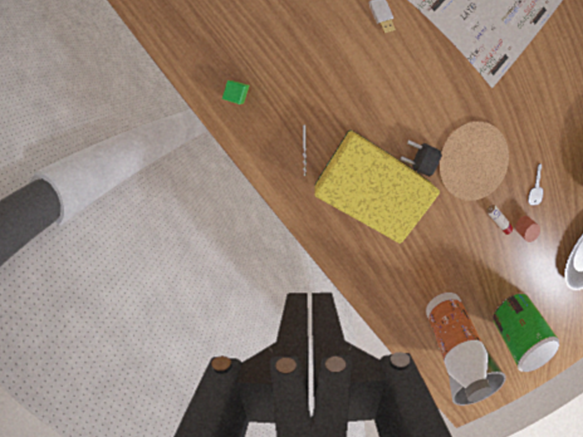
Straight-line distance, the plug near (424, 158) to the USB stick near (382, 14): 15.4 cm.
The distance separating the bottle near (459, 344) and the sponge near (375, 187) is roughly 21.9 cm.
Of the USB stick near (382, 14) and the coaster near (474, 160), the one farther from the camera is the coaster.
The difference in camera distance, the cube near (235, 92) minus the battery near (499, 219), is -4.2 cm.
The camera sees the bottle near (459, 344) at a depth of 31.2 cm.
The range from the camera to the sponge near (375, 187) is 30.1 cm.
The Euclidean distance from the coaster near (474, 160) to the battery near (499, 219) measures 8.6 cm.
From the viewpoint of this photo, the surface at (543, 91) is 25.8 cm away.
